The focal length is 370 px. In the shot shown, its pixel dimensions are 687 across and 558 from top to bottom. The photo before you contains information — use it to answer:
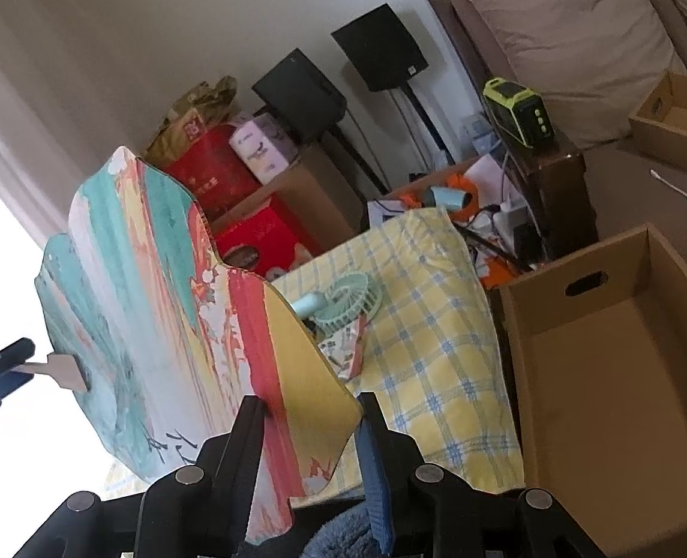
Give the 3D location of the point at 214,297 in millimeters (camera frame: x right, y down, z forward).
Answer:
(-45, 6, 124)

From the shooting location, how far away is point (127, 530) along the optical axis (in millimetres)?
54

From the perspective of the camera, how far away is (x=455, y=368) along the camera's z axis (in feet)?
0.913

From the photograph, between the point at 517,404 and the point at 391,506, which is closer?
the point at 391,506

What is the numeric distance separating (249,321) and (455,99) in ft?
3.943

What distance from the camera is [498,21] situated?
0.681 metres

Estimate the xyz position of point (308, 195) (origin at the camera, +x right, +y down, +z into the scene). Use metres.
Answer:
(-0.087, -0.211, 0.917)

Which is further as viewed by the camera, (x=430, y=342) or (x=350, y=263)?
(x=350, y=263)

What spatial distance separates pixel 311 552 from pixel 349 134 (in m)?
1.059

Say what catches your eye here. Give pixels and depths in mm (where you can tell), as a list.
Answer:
- open cardboard box [647, 392]
- colourful scalloped fan-shaped panel [173, 296]
- mint hand fan [347, 296]: 408 mm

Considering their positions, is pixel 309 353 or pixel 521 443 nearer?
pixel 309 353

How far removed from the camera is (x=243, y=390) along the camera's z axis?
123 millimetres

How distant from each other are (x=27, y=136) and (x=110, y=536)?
36.81 inches

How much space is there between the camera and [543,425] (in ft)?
1.215

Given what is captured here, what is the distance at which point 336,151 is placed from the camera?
1121mm

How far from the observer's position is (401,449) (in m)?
0.087

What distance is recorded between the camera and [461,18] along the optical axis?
0.819 m

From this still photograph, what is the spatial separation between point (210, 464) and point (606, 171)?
2.711 feet
